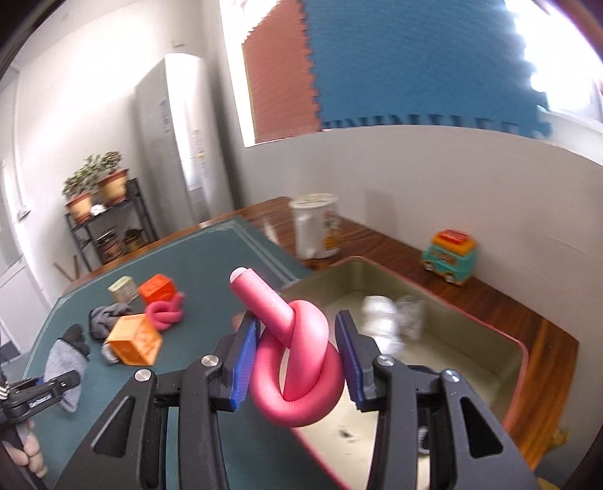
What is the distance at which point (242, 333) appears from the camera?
94 mm

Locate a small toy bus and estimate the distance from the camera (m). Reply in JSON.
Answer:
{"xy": [450, 256], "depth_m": 0.283}

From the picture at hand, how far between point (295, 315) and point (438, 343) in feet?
0.658

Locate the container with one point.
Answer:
(520,351)

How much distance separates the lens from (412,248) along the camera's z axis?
0.397 meters

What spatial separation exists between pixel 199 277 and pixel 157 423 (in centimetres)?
41.5

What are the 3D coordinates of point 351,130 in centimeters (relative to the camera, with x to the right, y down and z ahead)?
(11.9, -27.3, 43.8)

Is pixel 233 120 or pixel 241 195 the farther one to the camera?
pixel 241 195

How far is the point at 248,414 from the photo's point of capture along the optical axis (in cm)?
18.6

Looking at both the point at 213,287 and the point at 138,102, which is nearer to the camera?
the point at 213,287

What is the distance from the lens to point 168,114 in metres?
1.001

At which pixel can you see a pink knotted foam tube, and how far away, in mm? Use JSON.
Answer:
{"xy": [298, 358], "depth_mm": 92}

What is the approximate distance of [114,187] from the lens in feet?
3.679

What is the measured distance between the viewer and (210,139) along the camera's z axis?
1257 millimetres

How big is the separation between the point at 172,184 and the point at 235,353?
1.480 metres

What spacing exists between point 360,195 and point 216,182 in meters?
1.141

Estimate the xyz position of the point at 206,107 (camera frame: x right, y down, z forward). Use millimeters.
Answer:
(-566, -944, 1163)

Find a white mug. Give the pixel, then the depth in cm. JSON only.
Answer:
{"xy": [315, 226], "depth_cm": 39.1}

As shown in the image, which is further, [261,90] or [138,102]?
[138,102]

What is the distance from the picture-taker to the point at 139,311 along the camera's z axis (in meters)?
0.363

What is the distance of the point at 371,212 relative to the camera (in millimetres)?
486
